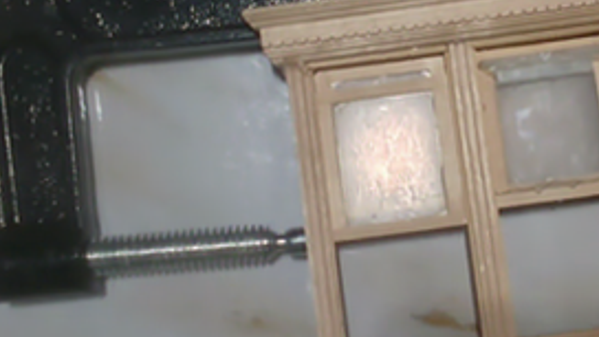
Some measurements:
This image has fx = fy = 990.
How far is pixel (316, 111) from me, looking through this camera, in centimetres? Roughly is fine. 39 centimetres
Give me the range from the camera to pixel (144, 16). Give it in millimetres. 400 millimetres
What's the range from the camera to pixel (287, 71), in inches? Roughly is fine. 15 inches
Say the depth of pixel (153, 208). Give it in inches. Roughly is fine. 16 inches
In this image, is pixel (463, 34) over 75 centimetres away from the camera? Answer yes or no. no
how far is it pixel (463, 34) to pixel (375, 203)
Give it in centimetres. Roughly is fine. 7 centimetres
